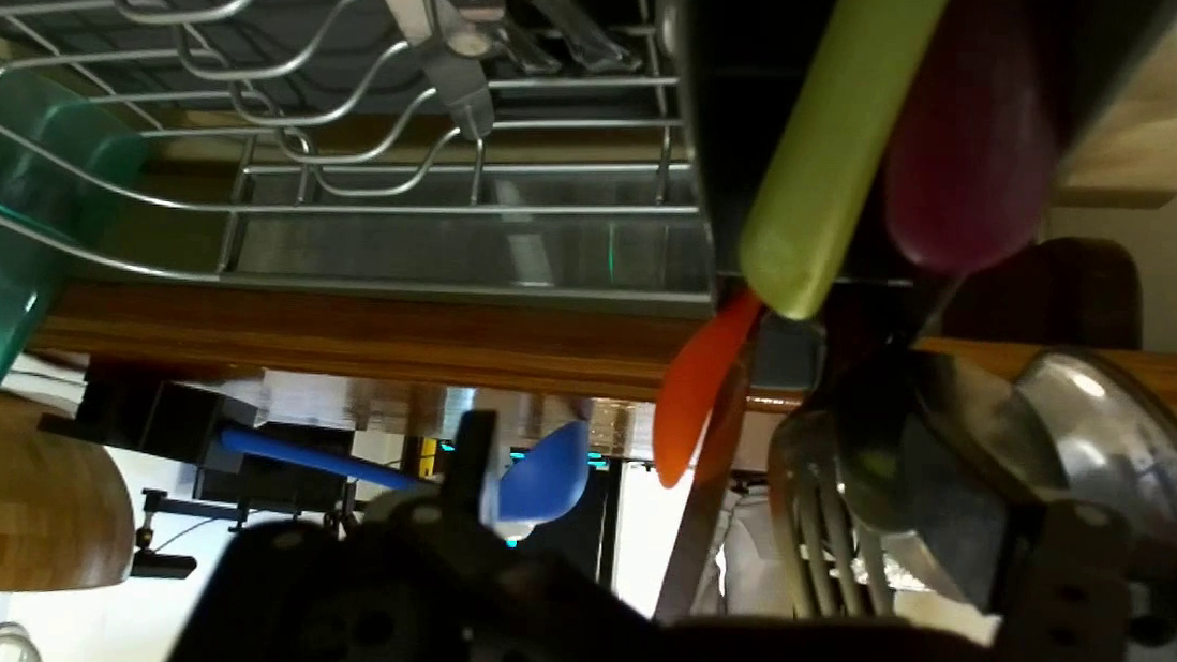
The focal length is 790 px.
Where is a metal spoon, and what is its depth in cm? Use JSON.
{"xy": [1106, 417], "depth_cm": 14.0}
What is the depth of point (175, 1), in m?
0.284
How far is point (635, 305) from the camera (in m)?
0.355
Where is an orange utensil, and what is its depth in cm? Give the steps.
Pixel: (700, 385)
Edges: (655, 465), (739, 289)
Size in the image = sqrt((739 - 655)^2 + (465 - 289)^2) = 195 px
Actual size: about 5.3 cm
Distance = focal length * actual size / size in the image = 790 * 5.3 / 195 = 21.5 cm
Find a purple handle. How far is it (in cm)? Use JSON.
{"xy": [972, 149], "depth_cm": 10.6}
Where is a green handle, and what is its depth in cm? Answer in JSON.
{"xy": [845, 149], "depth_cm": 11.2}
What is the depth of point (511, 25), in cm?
24.6
